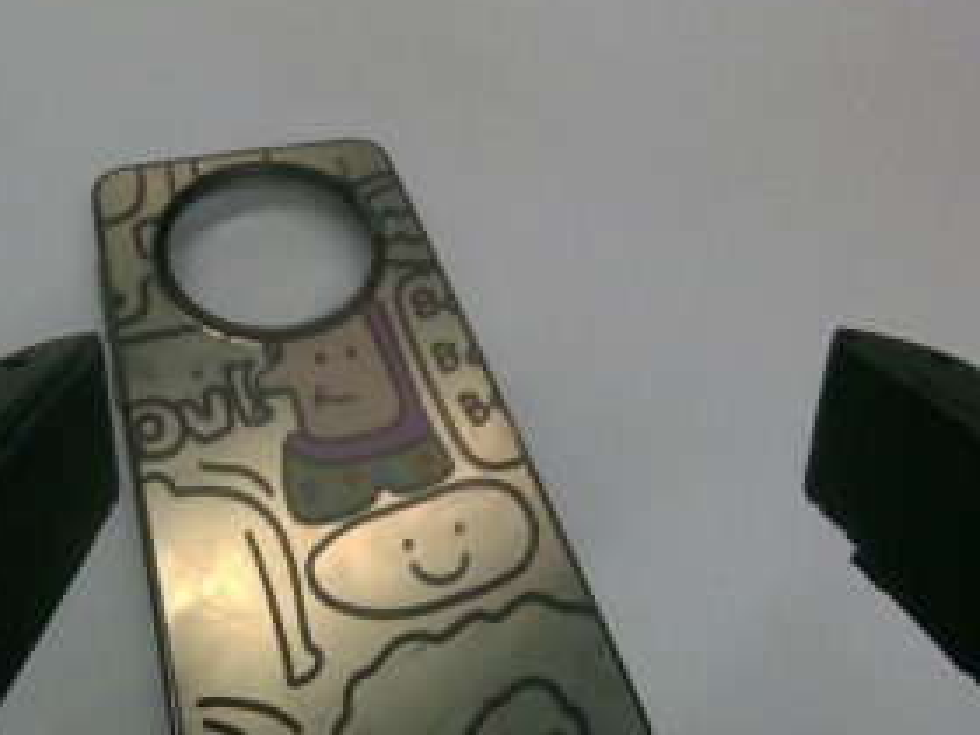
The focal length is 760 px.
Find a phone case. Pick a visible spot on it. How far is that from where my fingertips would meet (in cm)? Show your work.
Where the fingertips would meet: pixel (450, 365), depth ≈ 11.4 cm
Phone case: pixel (376, 607), depth ≈ 14.3 cm
Ahead = object depth - fingertip depth = 14.3 - 11.4 = 2.9 cm
Right of the fingertips ≈ -1.1 cm
Down from the fingertips ≈ 4.8 cm
Total distance = √(ahead² + right² + down²) = √(2.9² + (-1.1)² + 4.8²) = 5.7 cm
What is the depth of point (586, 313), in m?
0.207
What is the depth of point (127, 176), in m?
0.200
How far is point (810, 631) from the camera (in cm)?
16.6
